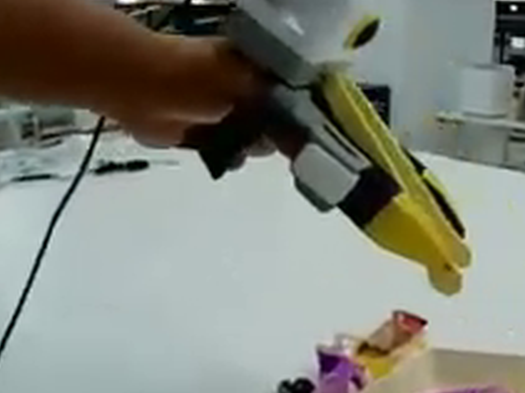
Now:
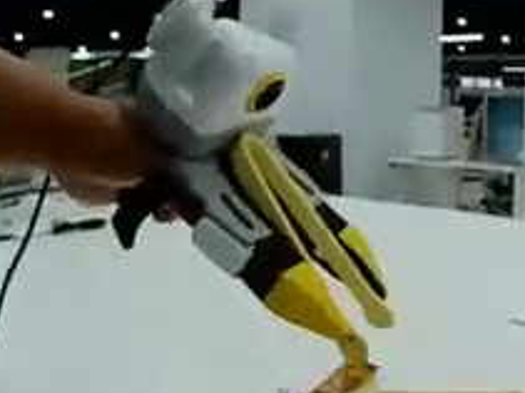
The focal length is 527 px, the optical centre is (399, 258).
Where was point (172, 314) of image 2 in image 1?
[218, 257]
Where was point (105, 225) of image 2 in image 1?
[153, 165]
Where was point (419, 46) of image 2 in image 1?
[472, 2]
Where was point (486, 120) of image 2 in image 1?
out of view
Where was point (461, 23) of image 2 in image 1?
out of view
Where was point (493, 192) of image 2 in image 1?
out of view
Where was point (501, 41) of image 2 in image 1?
out of view
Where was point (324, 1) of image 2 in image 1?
out of view
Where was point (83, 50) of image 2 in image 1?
out of view
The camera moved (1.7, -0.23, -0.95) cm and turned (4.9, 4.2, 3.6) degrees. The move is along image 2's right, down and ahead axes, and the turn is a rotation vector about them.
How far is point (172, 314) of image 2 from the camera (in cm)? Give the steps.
Match in image 1: (218, 257)
Lens distortion: too large to triangulate
Depth ~ 62.4 cm
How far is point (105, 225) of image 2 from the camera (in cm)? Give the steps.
Match in image 1: (153, 165)
Lens distortion: too large to triangulate
Depth ~ 117.0 cm
